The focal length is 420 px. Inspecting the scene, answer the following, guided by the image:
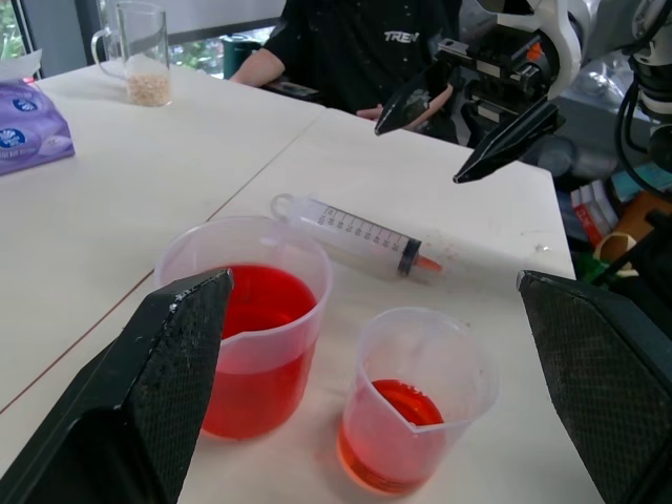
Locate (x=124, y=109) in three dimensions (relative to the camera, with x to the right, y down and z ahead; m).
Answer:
(-0.289, -0.198, 0.560)

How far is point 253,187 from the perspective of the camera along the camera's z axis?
461 millimetres

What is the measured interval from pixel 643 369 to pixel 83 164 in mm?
503

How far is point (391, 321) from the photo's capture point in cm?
24.8

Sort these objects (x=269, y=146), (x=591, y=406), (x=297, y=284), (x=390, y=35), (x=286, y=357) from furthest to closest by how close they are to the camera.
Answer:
(x=390, y=35) → (x=269, y=146) → (x=297, y=284) → (x=286, y=357) → (x=591, y=406)

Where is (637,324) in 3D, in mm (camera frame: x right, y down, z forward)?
(50, 12, 68)

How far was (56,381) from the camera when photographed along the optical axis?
9.86 inches

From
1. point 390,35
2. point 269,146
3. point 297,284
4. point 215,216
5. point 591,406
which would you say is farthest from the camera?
point 390,35

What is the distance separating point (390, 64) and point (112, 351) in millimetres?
1110

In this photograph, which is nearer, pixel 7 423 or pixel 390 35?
pixel 7 423

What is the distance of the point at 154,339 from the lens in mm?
64

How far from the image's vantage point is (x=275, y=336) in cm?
20.0

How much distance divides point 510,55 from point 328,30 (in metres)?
0.924

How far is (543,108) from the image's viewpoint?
0.804 ft

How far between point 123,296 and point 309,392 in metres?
0.158

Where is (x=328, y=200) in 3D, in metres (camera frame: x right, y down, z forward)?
(-0.009, -0.061, 0.466)

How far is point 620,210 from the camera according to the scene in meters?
1.370

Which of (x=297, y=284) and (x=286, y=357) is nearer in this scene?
(x=286, y=357)

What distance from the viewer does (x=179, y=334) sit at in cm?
7.0

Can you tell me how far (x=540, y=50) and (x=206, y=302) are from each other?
0.263 metres

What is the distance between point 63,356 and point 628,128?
19.69 inches

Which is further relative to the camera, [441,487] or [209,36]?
[209,36]

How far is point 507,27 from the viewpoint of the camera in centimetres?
26.0
